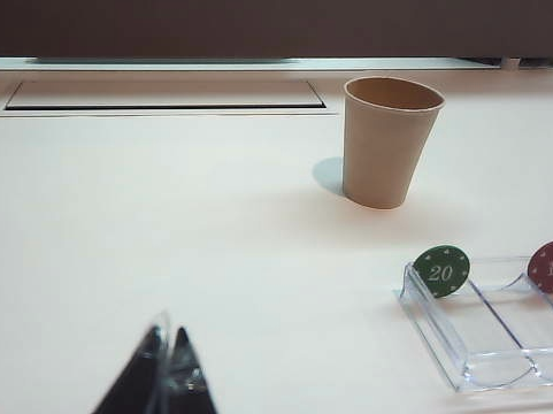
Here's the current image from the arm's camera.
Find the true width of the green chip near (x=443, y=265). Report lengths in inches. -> 1.2
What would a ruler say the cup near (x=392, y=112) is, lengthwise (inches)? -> 4.2
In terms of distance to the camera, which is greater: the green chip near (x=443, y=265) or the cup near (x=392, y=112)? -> cup
